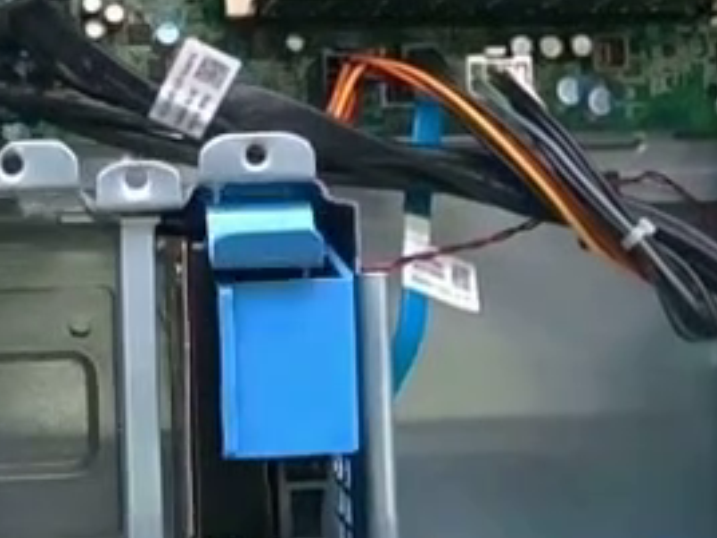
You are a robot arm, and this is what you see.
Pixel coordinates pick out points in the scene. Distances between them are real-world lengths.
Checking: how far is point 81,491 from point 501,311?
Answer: 13.7 cm.
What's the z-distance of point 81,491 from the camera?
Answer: 30.5 cm.
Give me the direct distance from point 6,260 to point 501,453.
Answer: 16.0 cm.
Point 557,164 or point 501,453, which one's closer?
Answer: Point 557,164.
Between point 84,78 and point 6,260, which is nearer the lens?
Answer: Point 84,78.
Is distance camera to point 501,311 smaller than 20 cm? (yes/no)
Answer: No.
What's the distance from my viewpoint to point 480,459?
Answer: 33.6 cm.
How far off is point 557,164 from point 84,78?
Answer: 11.6 cm.
